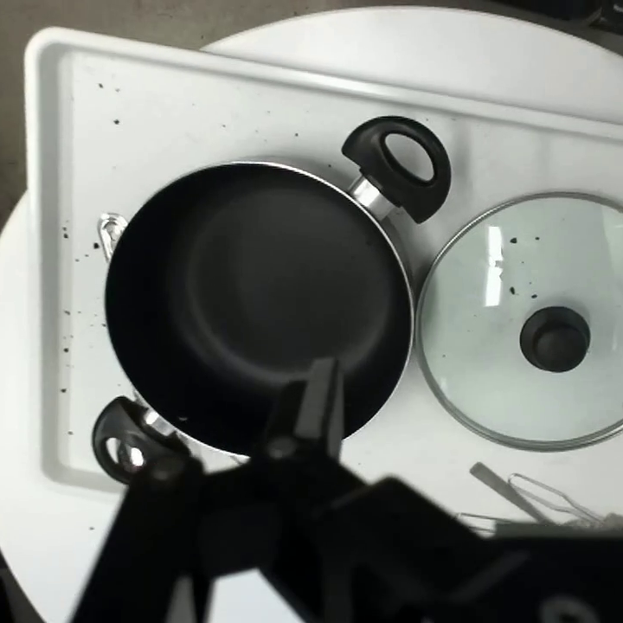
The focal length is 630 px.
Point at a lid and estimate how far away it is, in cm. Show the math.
Position in the image: (488, 364)
Endpoints: (483, 214), (621, 427)
Size in the image = √((621 - 483)² + (427 - 214)²) = 254 px
Physical size ≈ 24.9 cm
Distance = focal length × physical size / size in the image = 630 × 24.9 / 254 = 61.8 cm
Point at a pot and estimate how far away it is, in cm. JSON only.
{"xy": [272, 268], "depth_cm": 60.6}
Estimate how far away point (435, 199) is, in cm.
47.1
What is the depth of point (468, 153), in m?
0.550
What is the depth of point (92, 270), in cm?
63.5
